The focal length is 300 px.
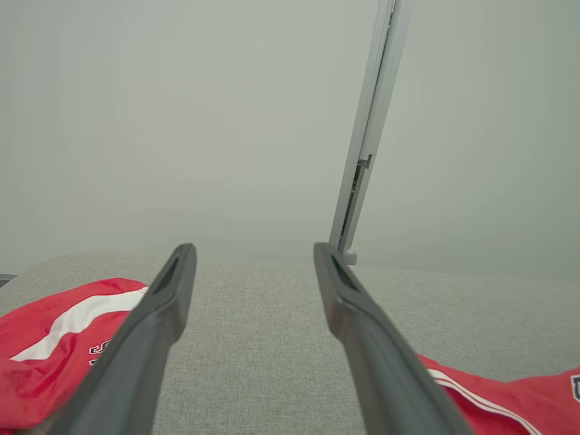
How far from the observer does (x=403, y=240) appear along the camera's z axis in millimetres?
842

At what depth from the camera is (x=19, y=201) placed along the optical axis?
67.1cm

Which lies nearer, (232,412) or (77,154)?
(232,412)

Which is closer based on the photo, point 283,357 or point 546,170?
point 283,357

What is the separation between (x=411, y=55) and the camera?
67.1 centimetres

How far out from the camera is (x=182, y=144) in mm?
676

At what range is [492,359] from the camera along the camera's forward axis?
12.26 inches

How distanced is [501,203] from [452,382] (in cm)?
75.8

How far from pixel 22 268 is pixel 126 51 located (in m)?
0.658

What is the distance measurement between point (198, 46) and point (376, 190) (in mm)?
527

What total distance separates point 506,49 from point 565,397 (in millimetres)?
725

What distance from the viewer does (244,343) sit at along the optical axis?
0.282m

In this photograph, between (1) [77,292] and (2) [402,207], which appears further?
(2) [402,207]

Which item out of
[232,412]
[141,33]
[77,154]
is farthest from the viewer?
[77,154]

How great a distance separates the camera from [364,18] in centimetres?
63.3

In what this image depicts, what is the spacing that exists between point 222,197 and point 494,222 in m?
0.737

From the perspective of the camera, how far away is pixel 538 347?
345 millimetres

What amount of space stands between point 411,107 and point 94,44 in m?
0.703

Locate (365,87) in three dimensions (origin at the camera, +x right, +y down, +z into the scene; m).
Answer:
(0.165, -0.288, 0.684)

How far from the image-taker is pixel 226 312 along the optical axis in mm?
322

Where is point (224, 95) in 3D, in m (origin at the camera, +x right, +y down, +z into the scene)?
(-0.145, -0.269, 0.651)

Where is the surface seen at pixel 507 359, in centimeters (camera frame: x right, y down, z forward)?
(22.6, 14.8, 31.5)

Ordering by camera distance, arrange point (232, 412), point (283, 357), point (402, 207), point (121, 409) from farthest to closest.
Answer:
point (402, 207)
point (283, 357)
point (232, 412)
point (121, 409)
